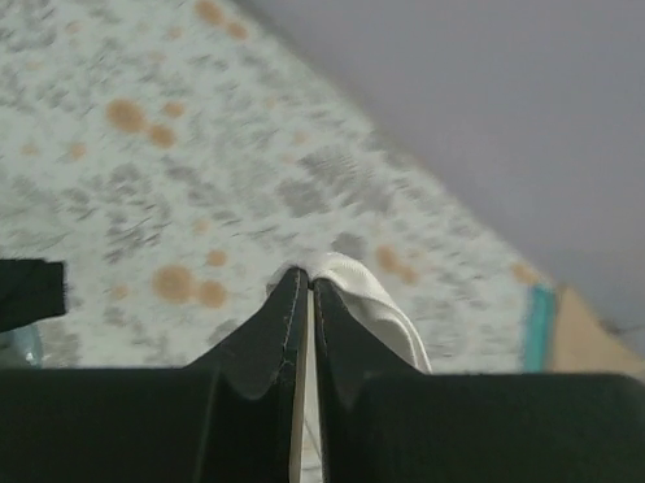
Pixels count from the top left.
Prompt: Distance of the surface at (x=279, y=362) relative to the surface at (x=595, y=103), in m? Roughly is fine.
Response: Somewhere around 0.68 m.

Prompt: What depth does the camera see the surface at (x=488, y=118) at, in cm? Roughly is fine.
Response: Close to 70 cm.

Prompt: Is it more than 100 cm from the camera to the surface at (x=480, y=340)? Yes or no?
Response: No

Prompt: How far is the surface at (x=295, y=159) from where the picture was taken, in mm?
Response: Roughly 626 mm.

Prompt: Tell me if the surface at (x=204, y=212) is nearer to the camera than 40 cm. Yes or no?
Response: No

